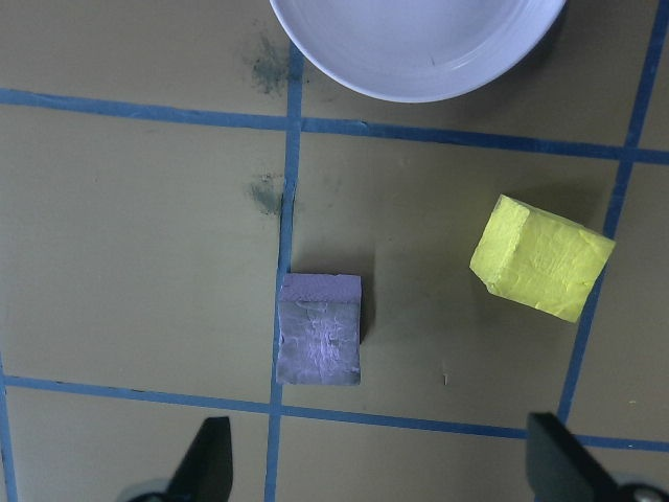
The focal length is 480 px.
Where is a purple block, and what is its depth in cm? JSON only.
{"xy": [320, 328], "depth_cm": 32.8}
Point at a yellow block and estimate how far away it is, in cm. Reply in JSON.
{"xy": [541, 257], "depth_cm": 30.8}
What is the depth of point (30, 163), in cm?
36.5
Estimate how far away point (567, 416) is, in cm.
40.5
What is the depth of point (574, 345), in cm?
38.7
